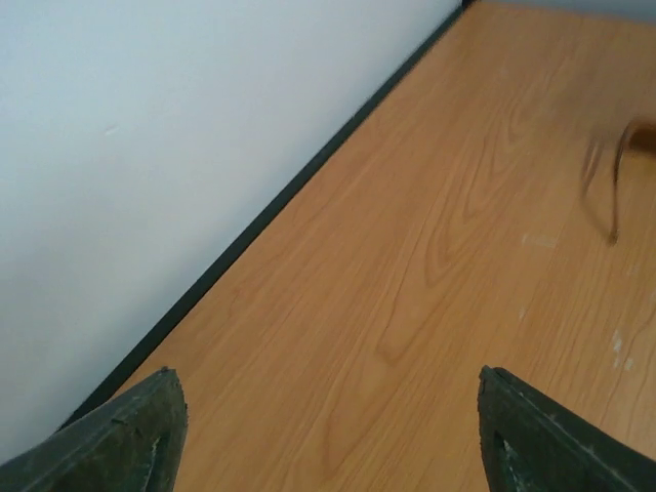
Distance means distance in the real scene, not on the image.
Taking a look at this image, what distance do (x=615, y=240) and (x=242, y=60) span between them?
42.1cm

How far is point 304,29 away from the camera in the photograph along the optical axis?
452 millimetres

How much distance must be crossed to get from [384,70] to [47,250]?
0.535 metres

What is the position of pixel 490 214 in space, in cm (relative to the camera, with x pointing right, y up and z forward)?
(18.7, 3.7, 45.0)

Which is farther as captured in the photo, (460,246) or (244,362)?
(460,246)

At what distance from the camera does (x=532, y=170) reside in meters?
0.480

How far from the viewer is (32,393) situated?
13.84 inches

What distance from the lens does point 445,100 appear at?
0.582 metres

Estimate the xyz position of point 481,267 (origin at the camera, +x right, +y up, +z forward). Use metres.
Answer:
(0.161, -0.020, 0.412)

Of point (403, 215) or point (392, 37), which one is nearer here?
point (403, 215)

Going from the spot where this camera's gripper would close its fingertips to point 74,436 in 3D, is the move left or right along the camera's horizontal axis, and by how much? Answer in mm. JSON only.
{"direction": "left", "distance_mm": 42}

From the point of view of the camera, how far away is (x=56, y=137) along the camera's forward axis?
282 mm

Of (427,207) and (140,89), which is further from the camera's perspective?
(427,207)

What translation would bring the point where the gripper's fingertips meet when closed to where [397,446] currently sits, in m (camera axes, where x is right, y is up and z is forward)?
(0.058, -0.127, 0.230)

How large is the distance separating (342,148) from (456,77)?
22.7cm

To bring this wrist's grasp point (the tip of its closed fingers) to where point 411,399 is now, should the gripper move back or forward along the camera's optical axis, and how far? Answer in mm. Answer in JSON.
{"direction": "forward", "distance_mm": 250}

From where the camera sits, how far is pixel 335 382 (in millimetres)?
362

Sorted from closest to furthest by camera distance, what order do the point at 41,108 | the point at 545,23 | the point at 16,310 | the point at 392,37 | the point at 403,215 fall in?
the point at 41,108 < the point at 16,310 < the point at 403,215 < the point at 392,37 < the point at 545,23

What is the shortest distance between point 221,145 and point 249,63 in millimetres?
87

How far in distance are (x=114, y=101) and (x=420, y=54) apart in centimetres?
54.7

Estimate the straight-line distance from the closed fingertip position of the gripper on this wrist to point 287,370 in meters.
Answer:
0.293

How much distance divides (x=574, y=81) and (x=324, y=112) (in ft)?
1.192

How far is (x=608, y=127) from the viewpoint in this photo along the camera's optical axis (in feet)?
1.659

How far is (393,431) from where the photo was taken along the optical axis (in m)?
0.332

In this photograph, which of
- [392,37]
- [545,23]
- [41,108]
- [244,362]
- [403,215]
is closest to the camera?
[41,108]

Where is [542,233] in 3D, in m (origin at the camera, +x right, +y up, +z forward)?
(0.233, 0.015, 0.426)

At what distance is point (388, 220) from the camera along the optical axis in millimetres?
464
